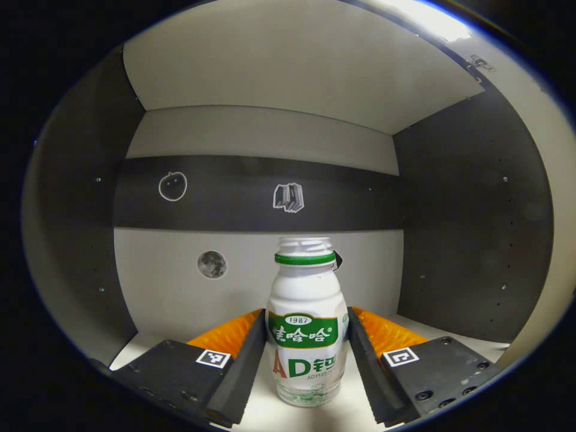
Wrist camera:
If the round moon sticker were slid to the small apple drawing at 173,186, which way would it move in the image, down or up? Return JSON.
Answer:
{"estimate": "up"}
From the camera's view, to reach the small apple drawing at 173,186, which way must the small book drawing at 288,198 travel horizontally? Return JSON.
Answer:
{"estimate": "left"}
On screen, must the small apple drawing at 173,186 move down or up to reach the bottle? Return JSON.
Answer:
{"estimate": "down"}
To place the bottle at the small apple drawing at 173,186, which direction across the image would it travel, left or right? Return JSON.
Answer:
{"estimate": "left"}
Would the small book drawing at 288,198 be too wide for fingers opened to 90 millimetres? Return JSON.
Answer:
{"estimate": false}
